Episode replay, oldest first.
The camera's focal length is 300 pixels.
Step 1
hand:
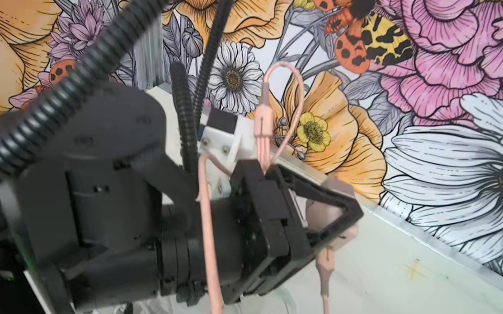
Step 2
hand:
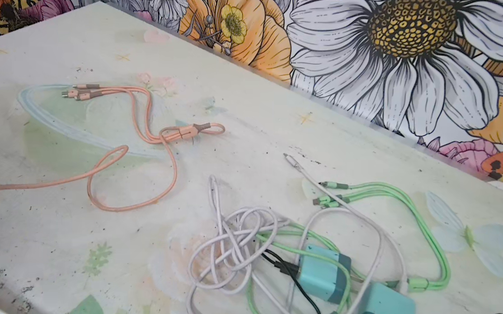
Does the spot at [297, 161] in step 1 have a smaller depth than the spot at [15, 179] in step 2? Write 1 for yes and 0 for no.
0
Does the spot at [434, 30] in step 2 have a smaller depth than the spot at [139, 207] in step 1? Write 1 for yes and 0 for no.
0
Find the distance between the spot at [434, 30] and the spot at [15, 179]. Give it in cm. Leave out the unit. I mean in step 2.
55.2
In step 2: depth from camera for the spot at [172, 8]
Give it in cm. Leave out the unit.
64.6
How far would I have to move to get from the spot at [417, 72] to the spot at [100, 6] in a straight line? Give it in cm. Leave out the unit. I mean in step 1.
48.3
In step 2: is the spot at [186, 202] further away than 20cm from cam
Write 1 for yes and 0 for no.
1
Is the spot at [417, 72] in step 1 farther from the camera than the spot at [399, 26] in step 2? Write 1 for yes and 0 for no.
0
